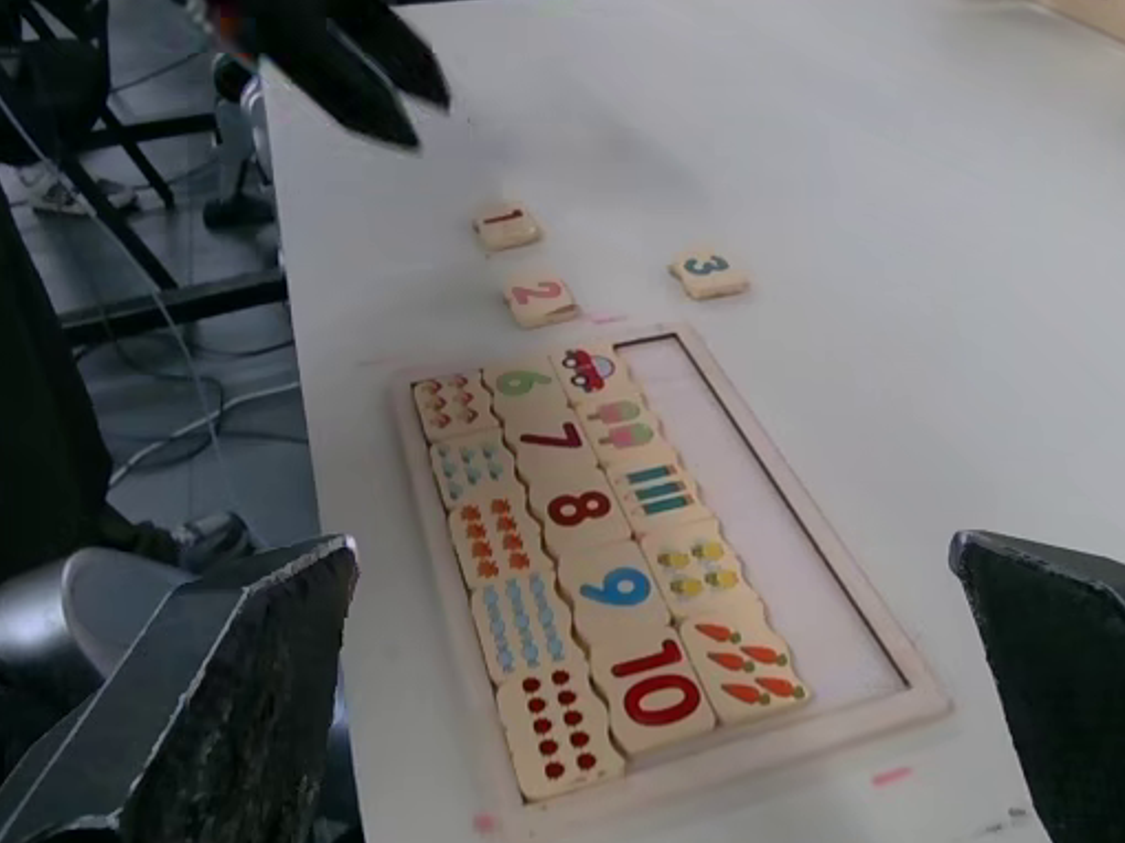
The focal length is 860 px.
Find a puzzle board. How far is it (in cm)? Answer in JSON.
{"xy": [669, 632], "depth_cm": 25.5}
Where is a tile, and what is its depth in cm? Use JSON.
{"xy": [742, 660], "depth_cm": 24.6}
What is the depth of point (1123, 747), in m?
0.07
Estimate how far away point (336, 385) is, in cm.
35.2
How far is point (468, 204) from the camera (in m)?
0.46
